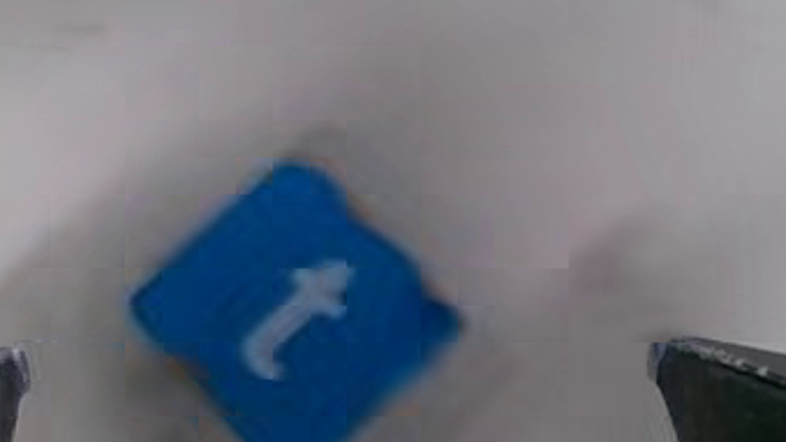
More than 1.9 centimetres wide: is that true of the blue block? Return a boolean.

true

Depth estimate for the blue block, please. (Unit: cm)

11.3

